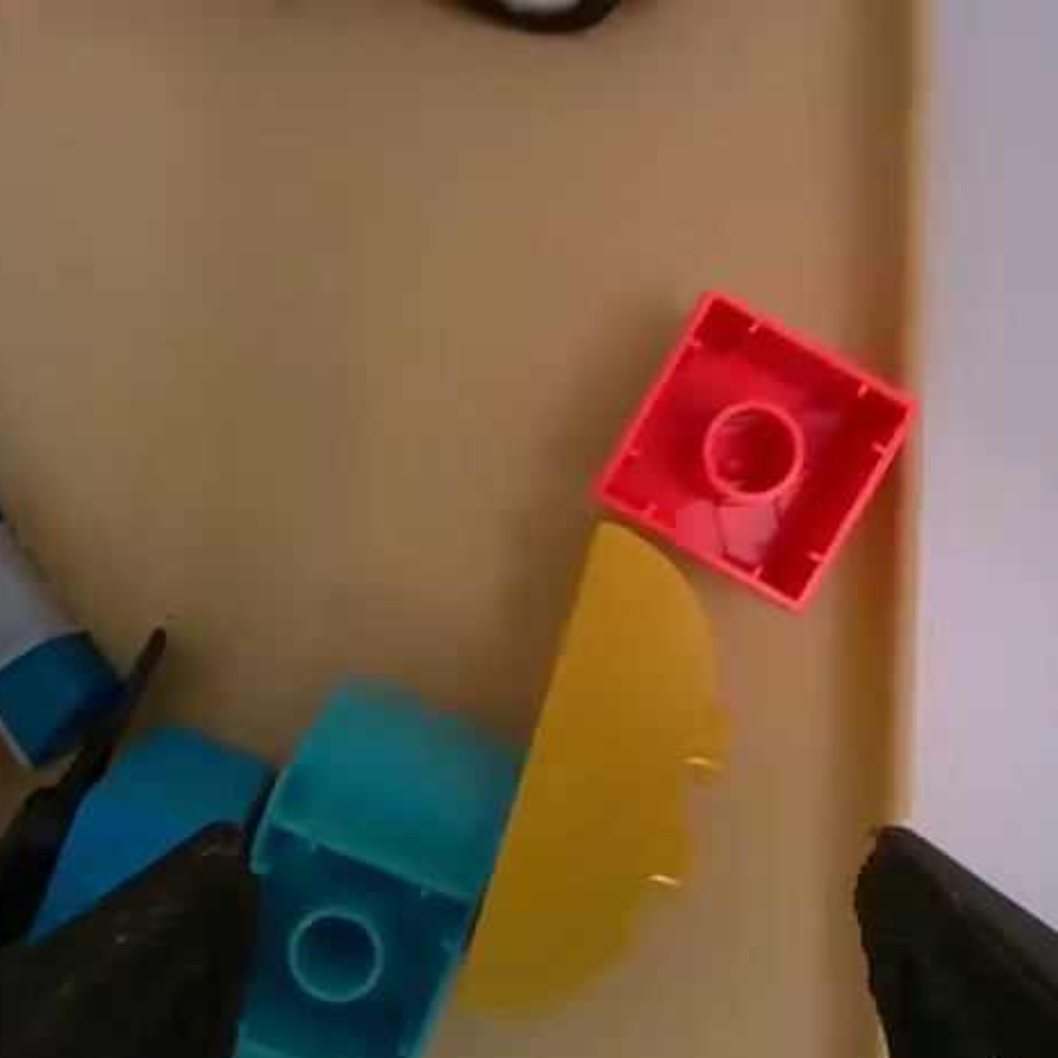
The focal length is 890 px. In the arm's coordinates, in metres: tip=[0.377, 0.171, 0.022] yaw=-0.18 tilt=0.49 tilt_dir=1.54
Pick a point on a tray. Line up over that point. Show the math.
Tray: pixel (369, 296)
Spot straight below the gripper: (564, 834)
Gap right in the image ≈ -0.032 m
Gap up in the image ≈ 0.076 m
Image right, in the arm's axes = (cos(yaw), sin(yaw)) = (cos(-0.18), sin(-0.18)) = (0.984, -0.179)
Image up, in the arm's axes = (-sin(yaw), cos(yaw)) = (0.179, 0.984)
Move = gap right * image right + gap up * image up = -0.032 * (0.984, -0.179) + 0.076 * (0.179, 0.984) = (-0.018, 0.081) m
New position = tip + move = (0.377, 0.171) + (-0.018, 0.081) = (0.359, 0.252) m
Length of the move = sqrt((-0.018)^2 + 0.081^2) = 0.083 m
Already lined up (within 0.02 m)? 0.083 >= 0.02, so no
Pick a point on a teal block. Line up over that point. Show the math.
Teal block: pixel (385, 852)
Spot straight below the gripper: (564, 834)
Gap right in the image ≈ -0.024 m
Gap up in the image ≈ -0.005 m
Image right, in the arm's axes = (cos(yaw), sin(yaw)) = (cos(-0.18), sin(-0.18)) = (0.984, -0.179)
Image up, in the arm's axes = (-sin(yaw), cos(yaw)) = (0.179, 0.984)
Move = gap right * image right + gap up * image up = -0.024 * (0.984, -0.179) + (-0.005) * (0.179, 0.984) = (-0.025, -0.001) m
New position = tip + move = (0.377, 0.171) + (-0.025, -0.001) = (0.352, 0.170) m
Length of the move = sqrt((-0.025)^2 + (-0.001)^2) = 0.025 m
Already lined up (within 0.02 m)? 0.025 >= 0.02, so no
